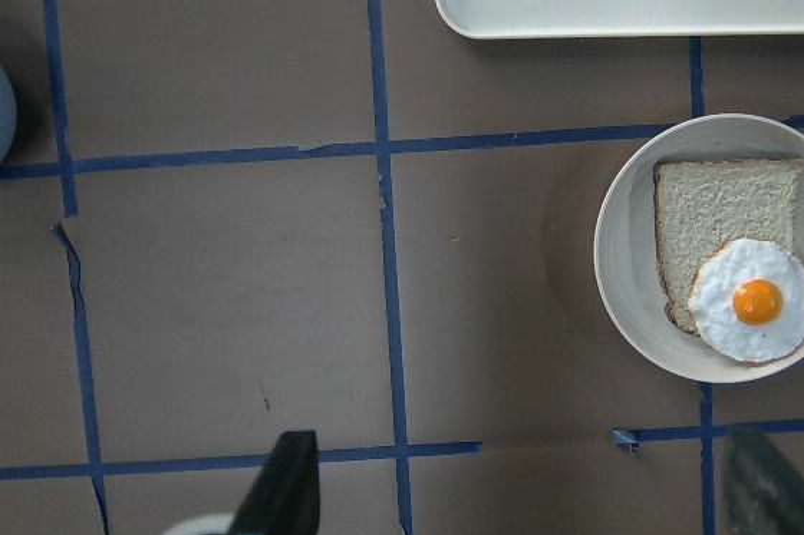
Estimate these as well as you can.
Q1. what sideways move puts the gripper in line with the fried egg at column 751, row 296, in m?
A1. Right: 0.195m.

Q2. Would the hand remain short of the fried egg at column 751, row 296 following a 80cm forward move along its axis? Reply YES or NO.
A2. NO.

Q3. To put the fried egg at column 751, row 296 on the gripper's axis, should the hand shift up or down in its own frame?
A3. Down.

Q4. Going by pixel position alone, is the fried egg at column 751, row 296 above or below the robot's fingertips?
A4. Above.

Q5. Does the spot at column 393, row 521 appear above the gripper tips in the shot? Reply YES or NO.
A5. NO.

